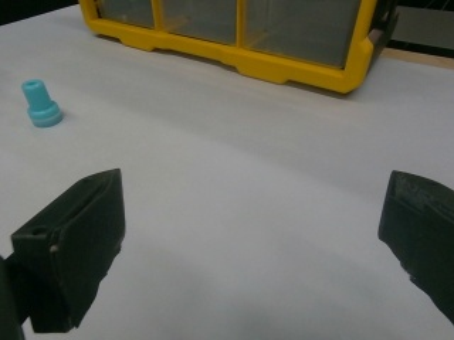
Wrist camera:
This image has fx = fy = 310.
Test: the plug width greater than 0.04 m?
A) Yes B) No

B) No

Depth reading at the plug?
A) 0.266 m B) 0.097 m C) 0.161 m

A) 0.266 m

